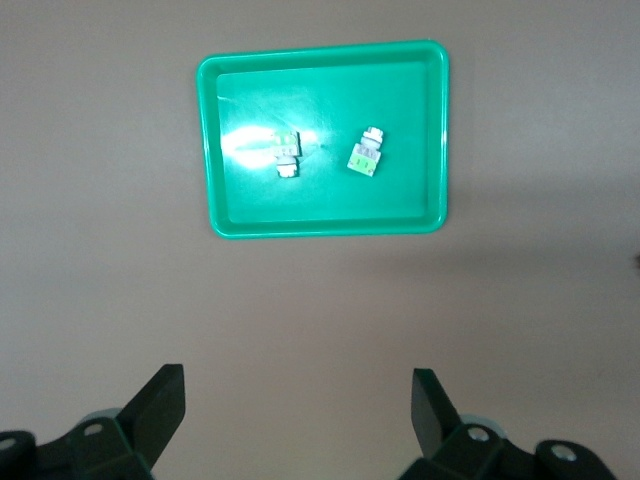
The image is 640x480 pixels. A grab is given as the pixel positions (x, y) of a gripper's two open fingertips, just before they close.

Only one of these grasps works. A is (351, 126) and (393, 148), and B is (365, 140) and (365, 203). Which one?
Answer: A

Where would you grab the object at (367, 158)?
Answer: [[347, 143], [385, 158]]

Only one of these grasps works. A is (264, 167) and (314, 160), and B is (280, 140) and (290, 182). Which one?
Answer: A

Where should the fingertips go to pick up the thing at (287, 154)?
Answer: [[265, 155], [306, 152]]

